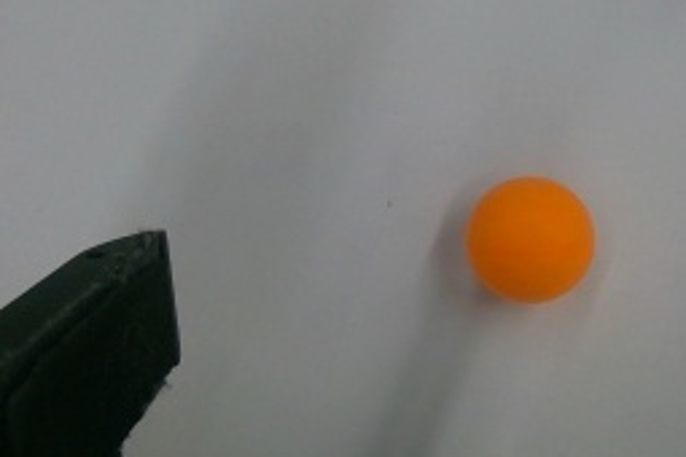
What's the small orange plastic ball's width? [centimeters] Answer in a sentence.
I'd put it at 4.0 centimeters.
